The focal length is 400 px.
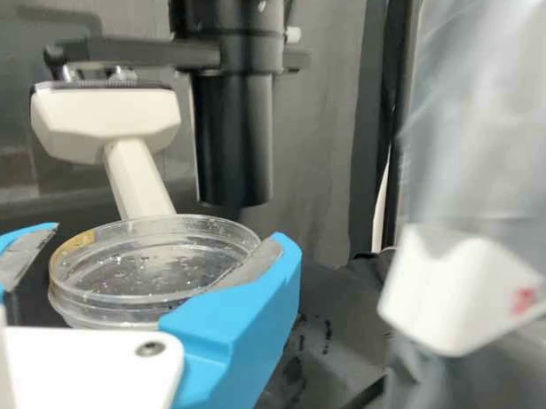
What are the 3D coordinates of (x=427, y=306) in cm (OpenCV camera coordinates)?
(3.2, 2.1, 8.4)

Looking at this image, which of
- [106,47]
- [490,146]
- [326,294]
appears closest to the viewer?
[490,146]

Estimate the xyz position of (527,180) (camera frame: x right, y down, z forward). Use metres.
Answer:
(0.049, -0.005, 0.077)

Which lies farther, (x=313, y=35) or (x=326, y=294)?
(x=313, y=35)

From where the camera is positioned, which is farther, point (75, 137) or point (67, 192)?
point (67, 192)

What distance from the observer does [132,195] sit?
13.05 inches

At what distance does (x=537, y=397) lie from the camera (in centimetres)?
8.9

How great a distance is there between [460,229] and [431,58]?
1.64 inches

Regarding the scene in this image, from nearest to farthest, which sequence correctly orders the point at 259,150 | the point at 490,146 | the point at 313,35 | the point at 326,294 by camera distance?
1. the point at 490,146
2. the point at 259,150
3. the point at 326,294
4. the point at 313,35

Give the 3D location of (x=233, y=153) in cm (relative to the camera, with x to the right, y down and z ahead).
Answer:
(-2.0, -2.5, 19.8)

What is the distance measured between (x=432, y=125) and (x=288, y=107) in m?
0.652

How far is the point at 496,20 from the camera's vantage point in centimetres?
7.8

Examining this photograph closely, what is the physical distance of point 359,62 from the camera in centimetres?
78.3

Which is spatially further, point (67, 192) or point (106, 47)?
point (67, 192)

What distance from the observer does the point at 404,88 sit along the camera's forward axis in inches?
32.49

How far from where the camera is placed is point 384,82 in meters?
0.832

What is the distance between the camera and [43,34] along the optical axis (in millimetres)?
507

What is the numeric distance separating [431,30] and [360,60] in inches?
29.06

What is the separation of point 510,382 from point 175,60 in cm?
16.0

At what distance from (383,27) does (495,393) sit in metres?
0.817

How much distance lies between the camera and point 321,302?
27.2 centimetres

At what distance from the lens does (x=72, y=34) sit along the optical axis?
1.723 ft

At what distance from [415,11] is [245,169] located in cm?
68.1
